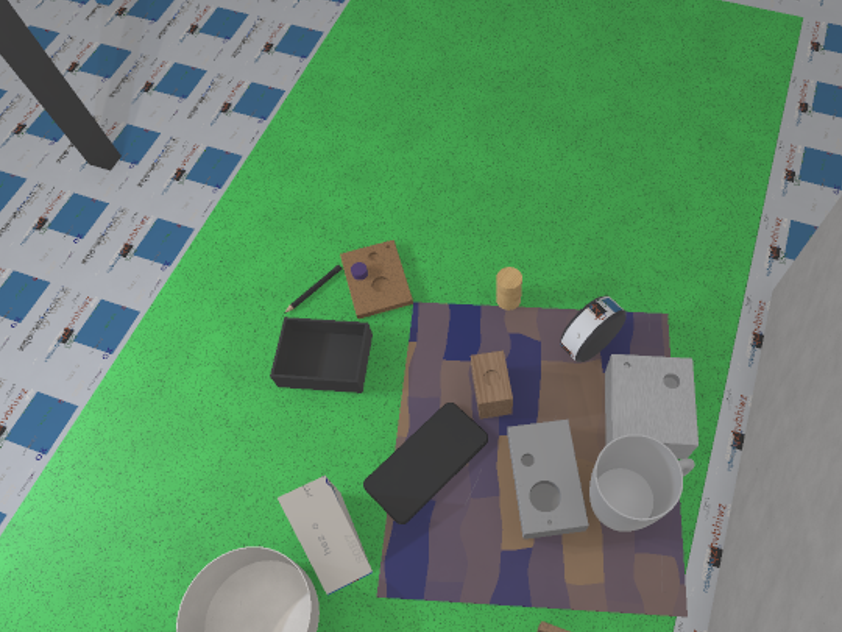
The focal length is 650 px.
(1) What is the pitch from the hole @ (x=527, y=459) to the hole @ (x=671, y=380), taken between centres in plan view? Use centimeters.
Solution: 19 centimetres.
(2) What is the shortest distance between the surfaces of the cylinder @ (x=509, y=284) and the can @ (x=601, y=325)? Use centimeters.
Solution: 8 centimetres.
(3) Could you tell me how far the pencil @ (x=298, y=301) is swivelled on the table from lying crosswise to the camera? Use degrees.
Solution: 44°.
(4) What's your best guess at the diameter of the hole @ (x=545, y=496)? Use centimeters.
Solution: 4 centimetres.
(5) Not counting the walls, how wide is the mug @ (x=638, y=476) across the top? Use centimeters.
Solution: 9 centimetres.
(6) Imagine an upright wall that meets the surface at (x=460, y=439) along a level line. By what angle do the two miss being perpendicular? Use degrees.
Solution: 0°.
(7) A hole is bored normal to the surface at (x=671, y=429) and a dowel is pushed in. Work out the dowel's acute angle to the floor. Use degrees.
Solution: 90°.
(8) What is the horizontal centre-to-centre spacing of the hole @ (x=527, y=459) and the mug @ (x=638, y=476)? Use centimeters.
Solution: 12 centimetres.
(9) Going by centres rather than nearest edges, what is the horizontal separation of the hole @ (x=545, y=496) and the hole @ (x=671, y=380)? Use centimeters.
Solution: 20 centimetres.
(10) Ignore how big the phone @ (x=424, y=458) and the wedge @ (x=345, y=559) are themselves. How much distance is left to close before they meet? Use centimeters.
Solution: 3 centimetres.
